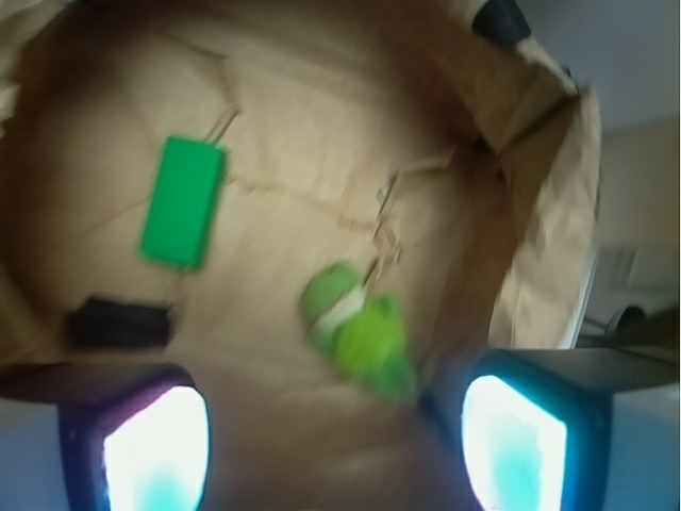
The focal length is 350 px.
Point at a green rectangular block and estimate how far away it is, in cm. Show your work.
Position in the image: (189, 176)
Endpoints: (168, 263), (198, 141)
Size in the image = √((198 - 168)² + (263 - 141)²) = 126 px
Actual size ≈ 6.4 cm
Distance = focal length × actual size / size in the image = 350 × 6.4 / 126 = 17.8 cm
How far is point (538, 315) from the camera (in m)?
0.127
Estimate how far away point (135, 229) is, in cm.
18.8
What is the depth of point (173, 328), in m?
0.193
